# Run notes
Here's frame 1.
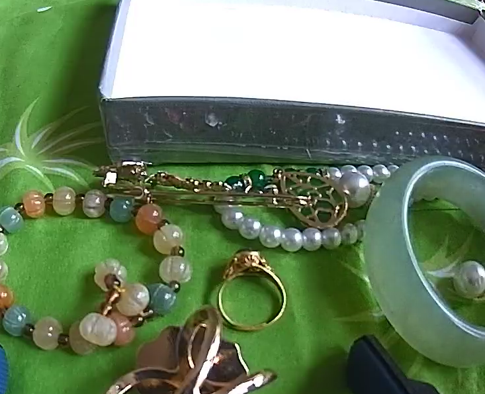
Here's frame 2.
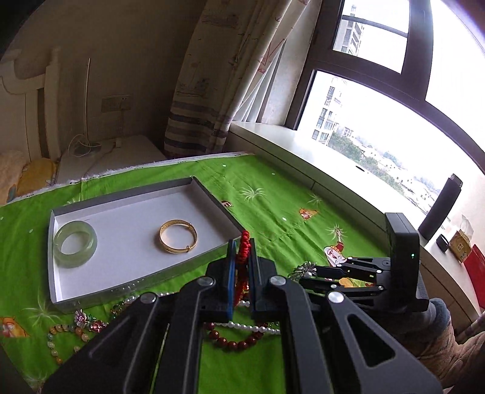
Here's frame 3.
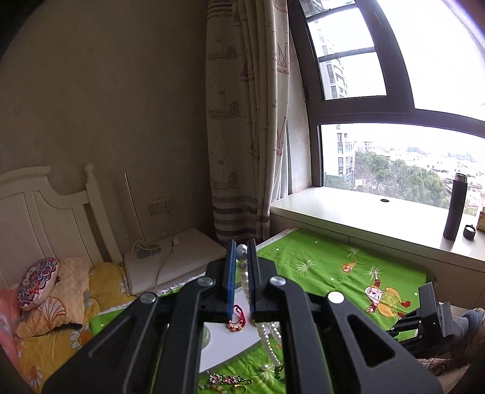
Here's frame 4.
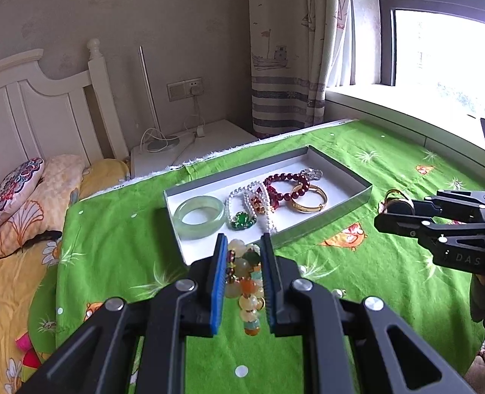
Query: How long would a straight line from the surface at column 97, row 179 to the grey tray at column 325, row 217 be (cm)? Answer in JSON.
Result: {"answer_cm": 85.1}
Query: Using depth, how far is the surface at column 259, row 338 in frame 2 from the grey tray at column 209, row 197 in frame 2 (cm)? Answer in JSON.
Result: {"answer_cm": 24.4}
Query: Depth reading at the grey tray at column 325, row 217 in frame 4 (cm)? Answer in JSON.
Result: {"answer_cm": 29.5}
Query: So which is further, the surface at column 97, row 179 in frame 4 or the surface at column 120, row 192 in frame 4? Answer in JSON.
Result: {"answer": "surface at column 97, row 179 in frame 4"}
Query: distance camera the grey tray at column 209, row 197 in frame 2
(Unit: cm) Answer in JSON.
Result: {"answer_cm": 33.4}
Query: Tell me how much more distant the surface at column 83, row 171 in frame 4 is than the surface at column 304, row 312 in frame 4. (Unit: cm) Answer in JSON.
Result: {"answer_cm": 77.4}
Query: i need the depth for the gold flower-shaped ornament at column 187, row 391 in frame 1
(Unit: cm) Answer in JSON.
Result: {"answer_cm": 8.7}
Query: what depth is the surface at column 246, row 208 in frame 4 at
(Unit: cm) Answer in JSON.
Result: {"answer_cm": 35.3}
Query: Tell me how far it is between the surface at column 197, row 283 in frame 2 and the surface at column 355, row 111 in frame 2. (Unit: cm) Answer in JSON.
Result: {"answer_cm": 96.8}
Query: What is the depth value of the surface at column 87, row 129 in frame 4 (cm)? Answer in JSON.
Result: {"answer_cm": 85.2}
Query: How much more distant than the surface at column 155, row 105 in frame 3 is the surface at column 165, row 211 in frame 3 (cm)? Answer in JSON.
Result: {"answer_cm": 17.0}
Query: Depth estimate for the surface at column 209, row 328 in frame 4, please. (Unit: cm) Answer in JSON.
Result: {"answer_cm": 6.7}
